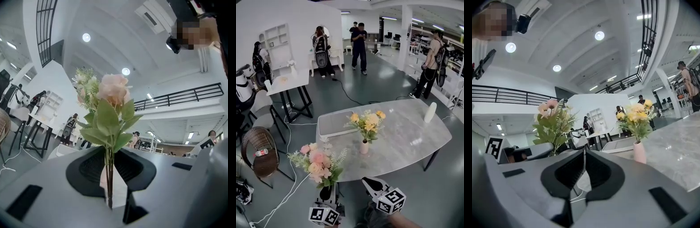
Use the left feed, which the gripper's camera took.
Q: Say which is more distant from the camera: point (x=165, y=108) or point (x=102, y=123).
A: point (x=165, y=108)
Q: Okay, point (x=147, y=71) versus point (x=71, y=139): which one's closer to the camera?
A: point (x=71, y=139)
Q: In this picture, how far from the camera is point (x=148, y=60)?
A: 11.0 feet
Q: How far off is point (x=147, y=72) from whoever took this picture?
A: 13.6 feet
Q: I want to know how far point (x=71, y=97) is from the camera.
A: 10.4 feet
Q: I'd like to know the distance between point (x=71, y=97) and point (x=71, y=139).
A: 7.2 feet
